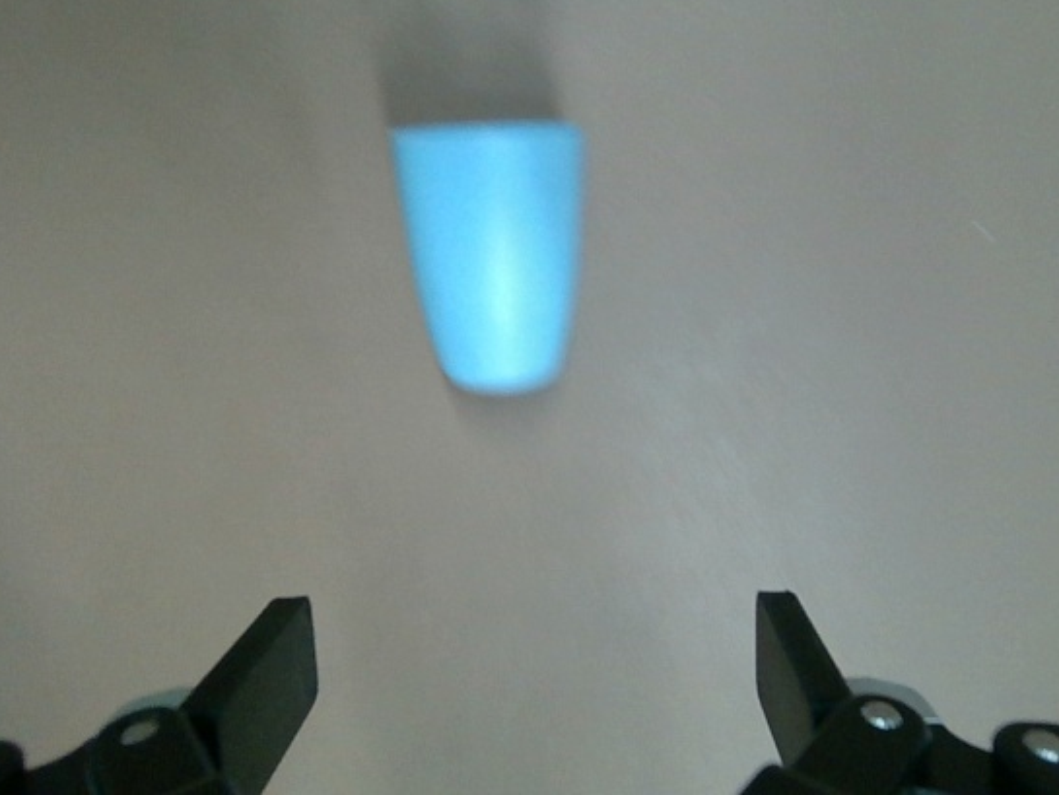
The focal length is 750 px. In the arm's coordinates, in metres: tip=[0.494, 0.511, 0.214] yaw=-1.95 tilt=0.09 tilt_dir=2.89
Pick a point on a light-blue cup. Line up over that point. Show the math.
Light-blue cup: pixel (492, 191)
Spot straight below the gripper: (553, 376)
Error right in the picture ≈ -0.021 m
Error up in the picture ≈ 0.085 m
Picture right, in the arm's axes = (cos(yaw), sin(yaw)) = (cos(-1.95), sin(-1.95)) = (-0.370, -0.929)
Picture up, in the arm's axes = (-sin(yaw), cos(yaw)) = (0.929, -0.370)
Move = error right × picture right + error up × picture up = -0.021 × (-0.370, -0.929) + 0.085 × (0.929, -0.370) = (0.087, -0.012) m
New position = tip + move = (0.494, 0.511) + (0.087, -0.012) = (0.581, 0.499) m
Length of the move = √(0.087² + (-0.012)²) = 0.088 m
Lined up to begin with (within 0.02 m)? 0.088 ≥ 0.02, so no
